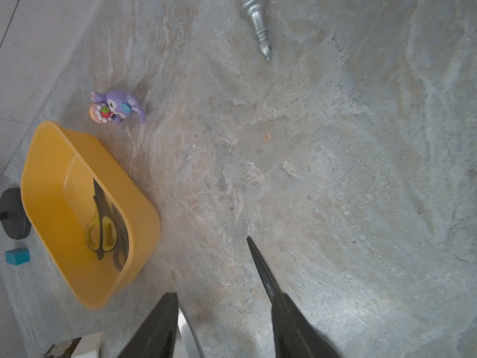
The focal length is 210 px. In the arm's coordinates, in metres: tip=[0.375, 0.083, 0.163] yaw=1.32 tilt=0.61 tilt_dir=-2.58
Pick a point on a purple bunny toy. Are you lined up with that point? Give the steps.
Purple bunny toy: at (122, 102)
Going straight down, the gripper lands at: (287, 223)
Offset right in the image ~ -0.213 m
Offset up in the image ~ 0.138 m
Image right, in the arm's axes = (cos(yaw), sin(yaw)) = (cos(1.32), sin(1.32)) = (0.248, 0.969)
Image up, in the arm's axes = (-sin(yaw), cos(yaw)) = (-0.969, 0.248)
Move = offset right * image right + offset up * image up = -0.213 * (0.248, 0.969) + 0.138 * (-0.969, 0.248) = (-0.187, -0.172) m
Goal = tip + move = (0.375, 0.083) + (-0.187, -0.172) = (0.188, -0.089) m
Length of the move = sqrt((-0.187)**2 + (-0.172)**2) = 0.254 m
Lined up (within 0.02 m)? 0.254 >= 0.02, so no
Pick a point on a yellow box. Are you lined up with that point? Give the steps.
Yellow box: at (56, 203)
Going straight down, the gripper lands at: (287, 223)
Offset right in the image ~ -0.397 m
Offset up in the image ~ -0.004 m
Image right, in the arm's axes = (cos(yaw), sin(yaw)) = (cos(1.32), sin(1.32)) = (0.248, 0.969)
Image up, in the arm's axes = (-sin(yaw), cos(yaw)) = (-0.969, 0.248)
Move = offset right * image right + offset up * image up = -0.397 * (0.248, 0.969) + (-0.004) * (-0.969, 0.248) = (-0.095, -0.386) m
Goal = tip + move = (0.375, 0.083) + (-0.095, -0.386) = (0.280, -0.303) m
Length of the move = sqrt((-0.095)**2 + (-0.386)**2) = 0.398 m
Lined up (within 0.02 m)? 0.398 >= 0.02, so no
